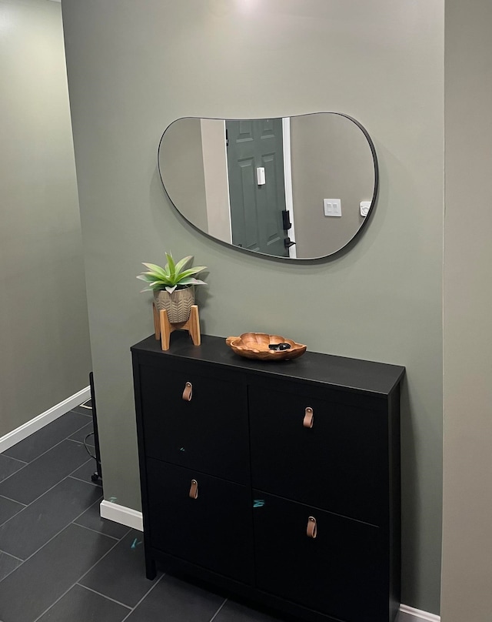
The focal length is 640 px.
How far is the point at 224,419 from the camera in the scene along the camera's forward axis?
2.20 metres

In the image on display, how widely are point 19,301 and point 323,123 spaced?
2288 mm

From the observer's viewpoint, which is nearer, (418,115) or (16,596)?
(418,115)

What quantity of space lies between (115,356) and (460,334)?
1.88 m

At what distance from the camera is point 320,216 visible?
2059 millimetres

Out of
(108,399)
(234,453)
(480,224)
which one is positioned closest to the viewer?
(480,224)

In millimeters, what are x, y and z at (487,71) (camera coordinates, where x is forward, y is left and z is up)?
(1008, -378, 375)

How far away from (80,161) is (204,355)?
3.22 feet

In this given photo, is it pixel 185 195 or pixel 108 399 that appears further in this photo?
pixel 108 399

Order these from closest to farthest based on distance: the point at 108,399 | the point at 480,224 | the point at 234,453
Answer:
the point at 480,224 < the point at 234,453 < the point at 108,399

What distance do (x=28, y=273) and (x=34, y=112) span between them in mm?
894

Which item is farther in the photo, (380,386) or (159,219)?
(159,219)

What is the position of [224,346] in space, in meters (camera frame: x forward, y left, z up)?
(2.32, 0.08, -0.13)

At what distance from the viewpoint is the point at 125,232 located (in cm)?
255

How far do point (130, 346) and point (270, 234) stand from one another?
86 cm

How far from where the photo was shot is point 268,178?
2.14 m

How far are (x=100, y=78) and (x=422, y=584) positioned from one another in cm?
216

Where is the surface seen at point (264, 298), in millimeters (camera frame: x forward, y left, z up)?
(2277, -67, 45)

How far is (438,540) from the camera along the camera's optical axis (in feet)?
7.00

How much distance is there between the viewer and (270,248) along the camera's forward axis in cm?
220

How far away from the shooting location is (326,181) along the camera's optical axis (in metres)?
2.02

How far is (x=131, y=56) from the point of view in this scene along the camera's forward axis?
2.33m

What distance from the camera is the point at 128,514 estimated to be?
9.43ft
